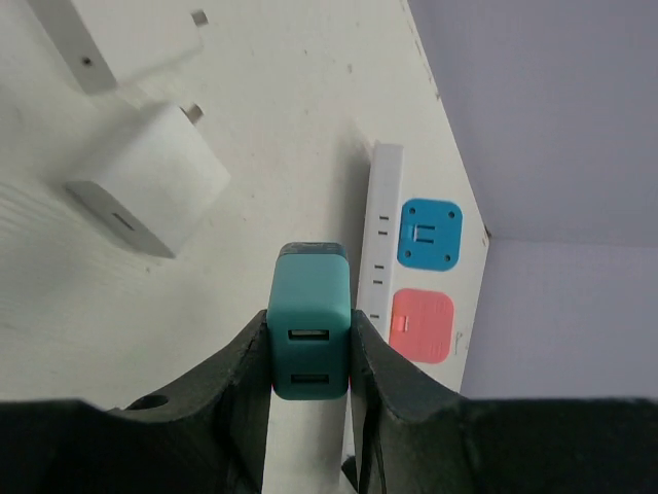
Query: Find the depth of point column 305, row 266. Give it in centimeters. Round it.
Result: 14 centimeters.
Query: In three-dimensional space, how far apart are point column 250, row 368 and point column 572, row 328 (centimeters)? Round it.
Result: 87 centimeters.
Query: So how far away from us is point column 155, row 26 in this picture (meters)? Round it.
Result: 0.18 meters.
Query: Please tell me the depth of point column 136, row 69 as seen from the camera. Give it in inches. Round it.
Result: 7 inches.
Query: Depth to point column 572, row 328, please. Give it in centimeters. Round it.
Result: 80 centimeters.
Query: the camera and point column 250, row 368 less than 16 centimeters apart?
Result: Yes.
